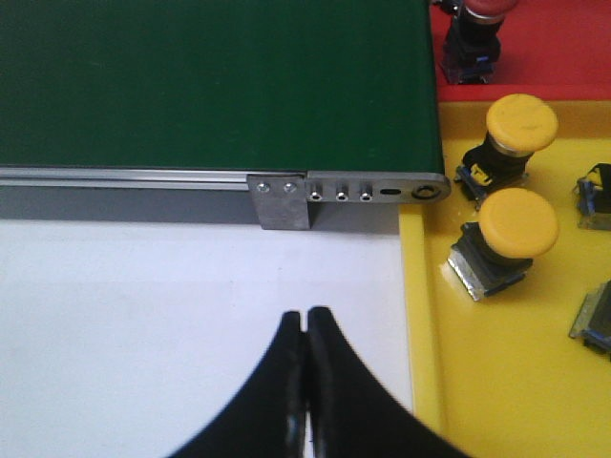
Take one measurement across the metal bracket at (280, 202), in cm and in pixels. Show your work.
Actual size ≈ 3.3 cm
Edge pixels: (253, 202), (306, 202)
Apparent size = 306 - 253 = 53 px
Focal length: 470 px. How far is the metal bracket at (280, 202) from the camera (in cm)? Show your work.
Depth = focal length · actual size / apparent size = 470 · 3.3 / 53 = 29.3 cm
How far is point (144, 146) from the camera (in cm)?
27.8
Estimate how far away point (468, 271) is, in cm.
28.6
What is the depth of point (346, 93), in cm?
28.9
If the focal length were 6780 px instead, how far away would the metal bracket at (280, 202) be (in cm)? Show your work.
Depth = focal length · actual size / apparent size = 6780 · 3.3 / 53 = 422.2 cm
